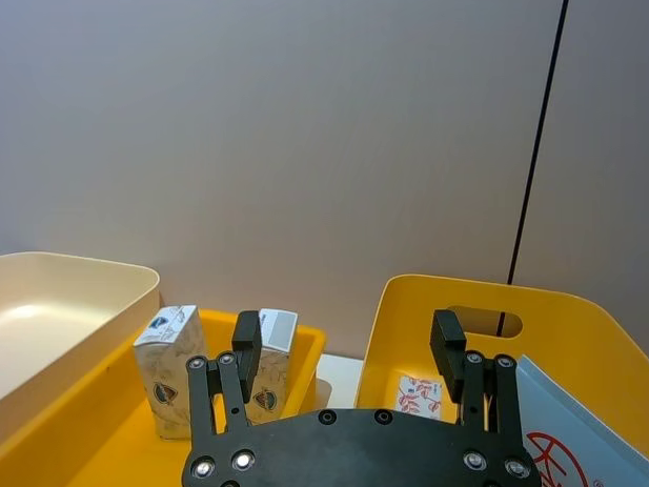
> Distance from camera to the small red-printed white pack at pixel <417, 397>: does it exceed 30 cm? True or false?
True
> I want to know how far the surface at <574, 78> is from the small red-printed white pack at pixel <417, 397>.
33.1 cm
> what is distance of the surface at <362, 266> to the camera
45.0 cm
